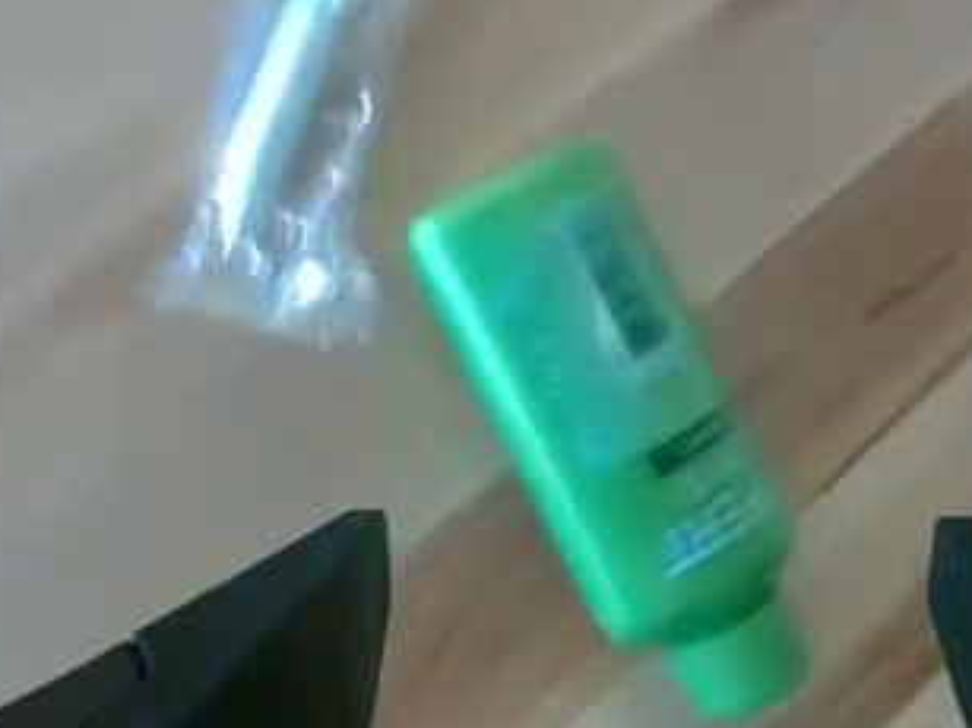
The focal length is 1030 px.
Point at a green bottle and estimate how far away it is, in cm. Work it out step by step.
Location: (609, 422)
Opposite edges: (498, 177), (762, 707)
Apparent size = √((762 - 498)² + (707 - 177)²) = 592 px
Real size ≈ 10.2 cm
Depth = focal length · real size / apparent size = 1030 · 10.2 / 592 = 17.7 cm
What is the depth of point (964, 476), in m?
0.214
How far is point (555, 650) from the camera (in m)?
0.189
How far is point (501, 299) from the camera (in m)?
0.166
